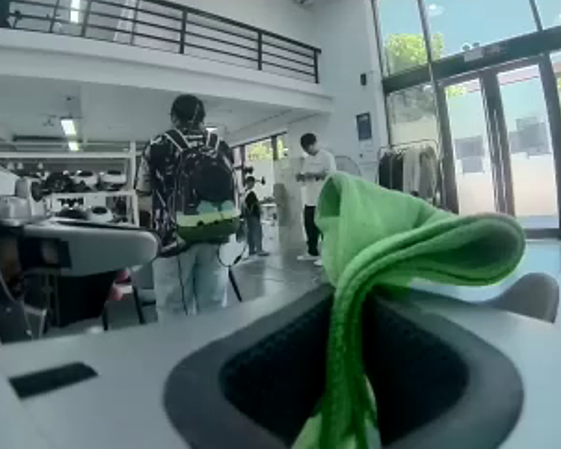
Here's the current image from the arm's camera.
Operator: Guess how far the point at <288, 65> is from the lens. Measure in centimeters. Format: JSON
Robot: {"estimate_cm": 414.4}
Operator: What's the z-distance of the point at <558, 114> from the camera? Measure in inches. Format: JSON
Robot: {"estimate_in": 80.9}
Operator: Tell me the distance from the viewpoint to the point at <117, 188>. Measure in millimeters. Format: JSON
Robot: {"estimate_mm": 2983}
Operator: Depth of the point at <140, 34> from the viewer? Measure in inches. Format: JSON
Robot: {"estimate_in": 114.3}
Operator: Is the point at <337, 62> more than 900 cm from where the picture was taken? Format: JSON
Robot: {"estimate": false}
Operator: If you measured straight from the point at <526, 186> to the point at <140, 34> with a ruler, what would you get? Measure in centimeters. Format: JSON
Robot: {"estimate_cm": 523.6}
